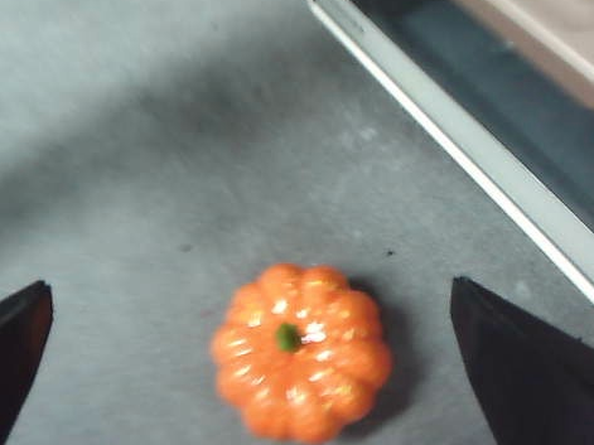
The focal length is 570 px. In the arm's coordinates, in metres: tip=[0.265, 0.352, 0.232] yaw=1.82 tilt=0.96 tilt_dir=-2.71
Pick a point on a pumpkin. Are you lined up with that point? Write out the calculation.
Pumpkin: pixel (300, 368)
Going straight down, the gripper lands at: (334, 413)
Error right in the image ≈ -0.013 m
Error up in the image ≈ 0.018 m
Image right, in the arm's axes = (cos(yaw), sin(yaw)) = (cos(1.82), sin(1.82)) = (-0.247, 0.969)
Image up, in the arm's axes = (-sin(yaw), cos(yaw)) = (-0.969, -0.247)
Move = error right × image right + error up × image up = -0.013 × (-0.247, 0.969) + 0.018 × (-0.969, -0.247) = (-0.014, -0.017) m
Target = tip + move = (0.265, 0.352) + (-0.014, -0.017) = (0.251, 0.335) m
Length of the move = √((-0.014)² + (-0.017)²) = 0.022 m
Lined up (within 0.02 m)? 0.022 ≥ 0.02, so no
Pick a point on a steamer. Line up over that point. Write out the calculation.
Steamer: pixel (443, 125)
Going straight down, the gripper lands at: (334, 413)
Error right in the image ≈ 0.070 m
Error up in the image ≈ 0.144 m
Image right, in the arm's axes = (cos(yaw), sin(yaw)) = (cos(1.82), sin(1.82)) = (-0.247, 0.969)
Image up, in the arm's axes = (-sin(yaw), cos(yaw)) = (-0.969, -0.247)
Move = error right × image right + error up × image up = 0.070 × (-0.247, 0.969) + 0.144 × (-0.969, -0.247) = (-0.157, 0.032) m
Target = tip + move = (0.265, 0.352) + (-0.157, 0.032) = (0.108, 0.384) m
Length of the move = √((-0.157)² + 0.032²) = 0.160 m
Lined up before the move (within 0.02 m)? 0.160 ≥ 0.02, so no
